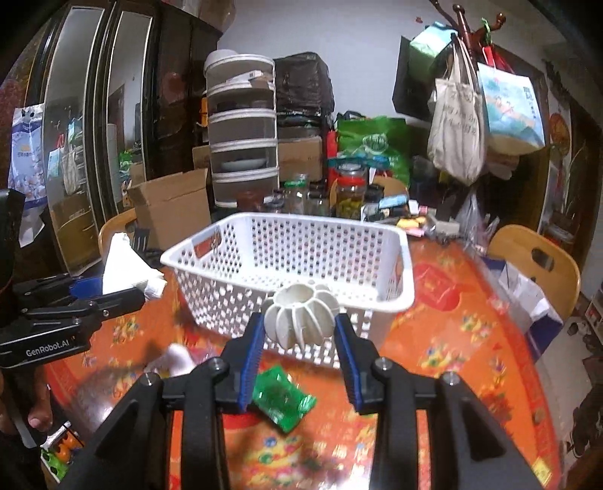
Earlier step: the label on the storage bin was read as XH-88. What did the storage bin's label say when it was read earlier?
The storage bin's label was read as XH-88.
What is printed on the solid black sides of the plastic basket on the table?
The basket's sides are not solid black; they are white and full of small holes.
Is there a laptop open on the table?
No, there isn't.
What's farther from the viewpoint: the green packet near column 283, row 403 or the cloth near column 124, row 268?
The green packet
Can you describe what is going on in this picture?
A gripper holds a white ribbed object above a table with a brightly patterned cover, in a cluttered room with jars, boxes, stacked drawers and hanging bags, while another gripper at the left holds something white.
